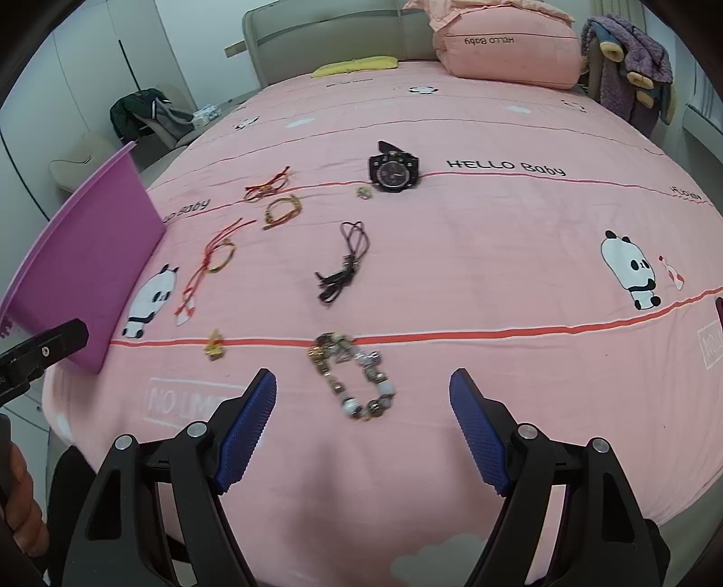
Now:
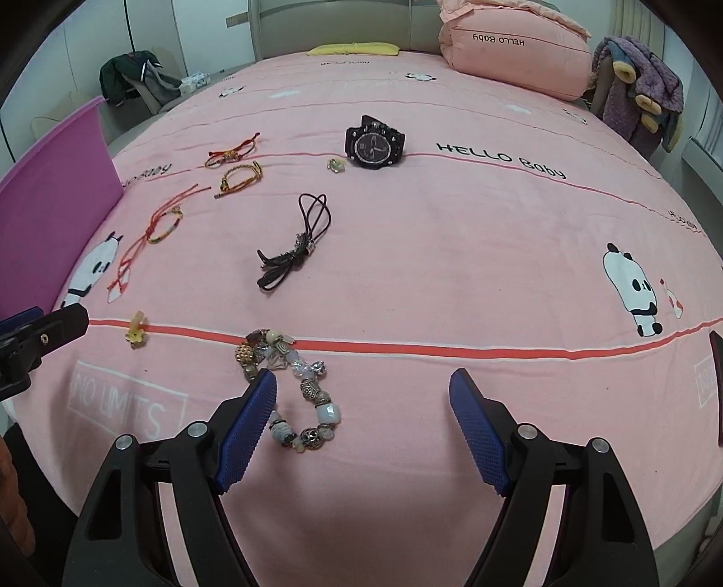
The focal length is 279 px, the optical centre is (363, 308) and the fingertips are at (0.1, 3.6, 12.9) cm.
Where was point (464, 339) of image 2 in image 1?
[483, 325]
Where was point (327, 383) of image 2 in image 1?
[383, 366]
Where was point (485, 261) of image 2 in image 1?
[496, 262]
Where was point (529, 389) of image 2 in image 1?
[538, 359]
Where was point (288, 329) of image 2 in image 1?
[349, 330]
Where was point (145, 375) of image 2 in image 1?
[227, 379]
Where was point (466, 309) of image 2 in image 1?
[483, 301]
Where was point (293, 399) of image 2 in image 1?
[358, 381]
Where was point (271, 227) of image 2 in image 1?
[320, 252]
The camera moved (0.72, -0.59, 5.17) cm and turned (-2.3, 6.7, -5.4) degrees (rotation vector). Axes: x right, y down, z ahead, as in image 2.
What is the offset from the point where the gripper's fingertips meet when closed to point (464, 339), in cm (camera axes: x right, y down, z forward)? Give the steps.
Match in image 1: (483, 325)
Lens distortion: too large to triangulate
Depth ≈ 15.4 cm
Right of the camera ≈ 5.9 cm
Down from the camera ≈ 1.8 cm
Offset = (right, down, depth) - fingertips = (5.9, 1.8, 15.4) - (0.1, 3.6, 12.9) = (5.8, -1.8, 2.5) cm
Would closing now pinch that exact spot? no
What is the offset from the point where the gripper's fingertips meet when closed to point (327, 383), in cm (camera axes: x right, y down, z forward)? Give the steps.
Match in image 1: (383, 366)
Lens distortion: small
With the camera's turn undone = (383, 366) rotated by (2.3, -6.7, 5.4) degrees = (345, 354)
Parallax in y = 354 - 383 = -29 px
Pixels from centre = 354 - 308 = 46 px
Depth = (focal length * move down - pixels from centre * move ahead) / parallax = (279 * (-0.59) - 46 * 5.17) / (-29) = (-164.61 - 237.82) / (-29) = -402.43 / (-29) = 13.9 cm
Right of the camera ≈ -1.9 cm
Down from the camera ≈ 3.9 cm
Offset = (right, down, depth) - fingertips = (-1.9, 3.9, 13.9) - (0.1, 3.6, 12.9) = (-2.0, 0.3, 1.0) cm
Would closing now pinch that exact spot? maybe
